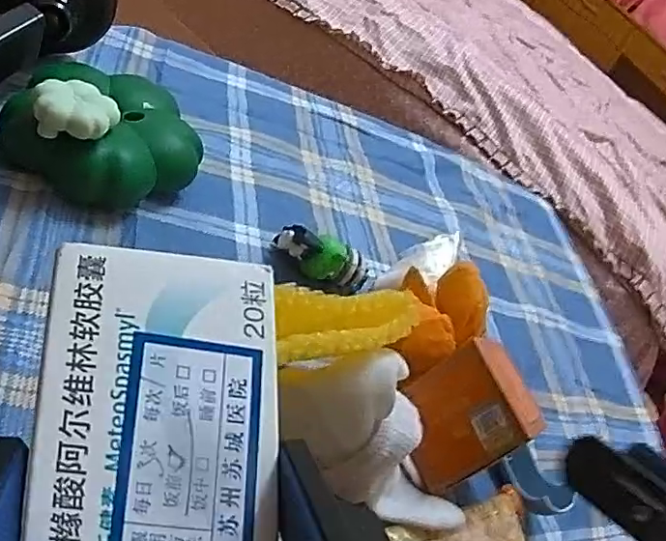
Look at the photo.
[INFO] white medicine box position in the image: (158, 464)
